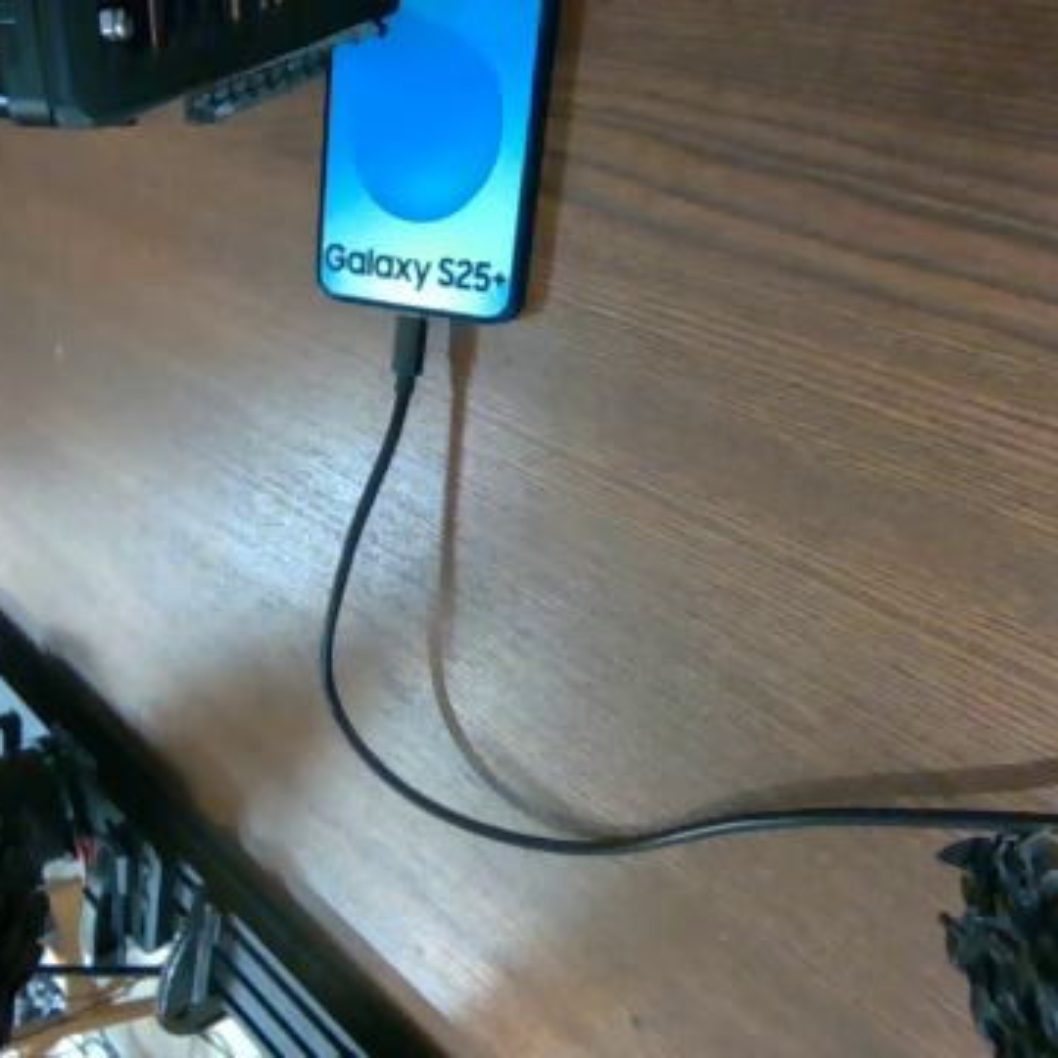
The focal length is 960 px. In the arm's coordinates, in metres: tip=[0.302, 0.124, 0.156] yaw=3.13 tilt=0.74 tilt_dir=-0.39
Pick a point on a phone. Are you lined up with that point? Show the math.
Phone: at (433, 86)
Going straight down, the gripper lands at: (961, 586)
Error right in the image ≈ -0.160 m
Error up in the image ≈ 0.134 m
Image right, in the arm's axes = (cos(yaw), sin(yaw)) = (cos(3.13), sin(3.13)) = (-1.000, 0.012)
Image up, in the arm's axes = (-sin(yaw), cos(yaw)) = (-0.012, -1.000)
Move = error right × image right + error up × image up = -0.160 × (-1.000, 0.012) + 0.134 × (-0.012, -1.000) = (0.158, -0.136) m
New position = tip + move = (0.302, 0.124) + (0.158, -0.136) = (0.460, -0.012) m
Distance to move = √(0.158² + (-0.136)²) = 0.208 m
Lined up (within 0.02 m)? 0.208 ≥ 0.02, so no
